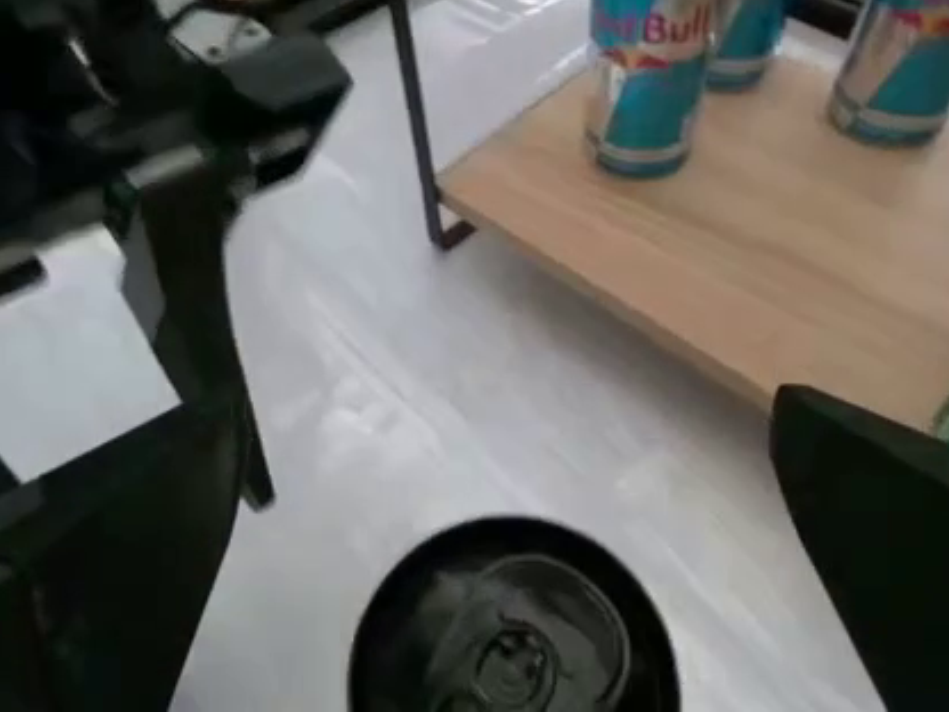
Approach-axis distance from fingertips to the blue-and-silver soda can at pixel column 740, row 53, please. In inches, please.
around 11.5 inches
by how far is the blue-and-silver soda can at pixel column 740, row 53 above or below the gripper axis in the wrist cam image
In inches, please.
1.7 inches up
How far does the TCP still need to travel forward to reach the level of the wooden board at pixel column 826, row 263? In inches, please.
around 7.9 inches
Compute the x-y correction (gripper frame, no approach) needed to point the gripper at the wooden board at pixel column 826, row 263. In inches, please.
5.8 inches to the right and 1.5 inches down
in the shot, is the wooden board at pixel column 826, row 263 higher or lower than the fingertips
higher
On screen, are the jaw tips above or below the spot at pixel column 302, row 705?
above
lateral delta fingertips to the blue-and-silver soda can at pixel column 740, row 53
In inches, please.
5.3 inches to the right
